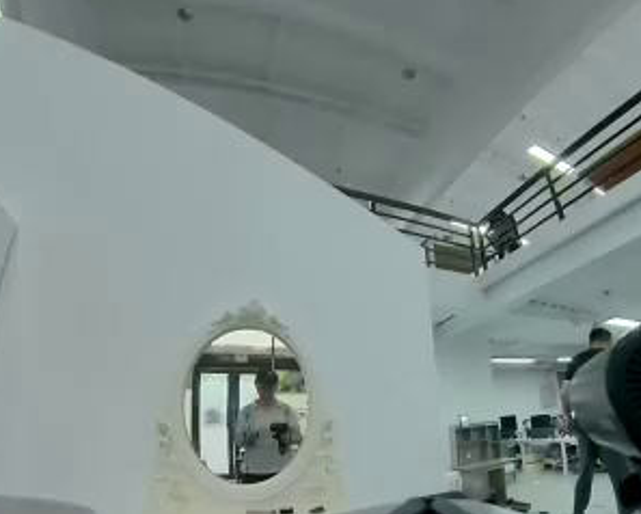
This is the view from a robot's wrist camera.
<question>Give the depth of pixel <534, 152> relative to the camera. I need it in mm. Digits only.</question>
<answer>4143</answer>
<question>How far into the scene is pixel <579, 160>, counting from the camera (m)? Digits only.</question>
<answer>2.478</answer>
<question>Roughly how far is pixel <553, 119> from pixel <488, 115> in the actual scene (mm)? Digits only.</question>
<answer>927</answer>
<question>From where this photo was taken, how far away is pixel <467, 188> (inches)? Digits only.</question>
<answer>198.8</answer>
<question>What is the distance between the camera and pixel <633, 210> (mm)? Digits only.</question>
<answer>1698</answer>
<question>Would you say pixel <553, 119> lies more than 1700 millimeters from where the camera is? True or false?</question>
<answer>true</answer>
